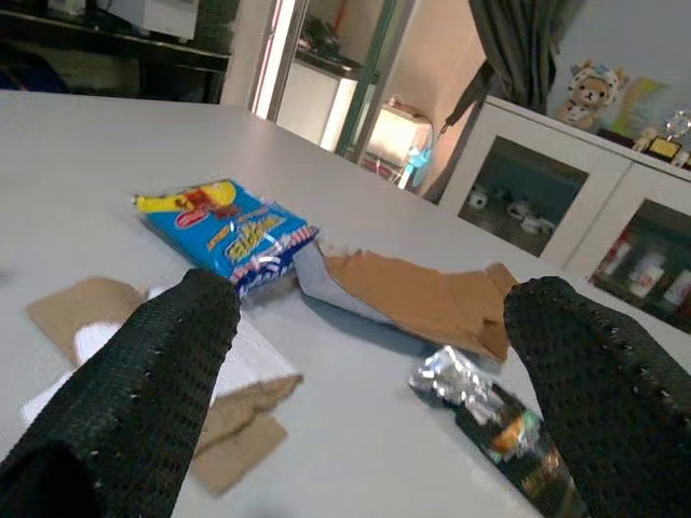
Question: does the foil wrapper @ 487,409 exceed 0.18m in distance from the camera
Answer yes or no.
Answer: yes

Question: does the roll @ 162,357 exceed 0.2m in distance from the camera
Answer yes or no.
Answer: no

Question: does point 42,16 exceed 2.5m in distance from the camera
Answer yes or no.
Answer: no

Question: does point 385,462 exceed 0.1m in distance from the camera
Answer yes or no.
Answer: yes

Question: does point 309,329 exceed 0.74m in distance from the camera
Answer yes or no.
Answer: no

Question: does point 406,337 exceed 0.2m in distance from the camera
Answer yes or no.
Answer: yes

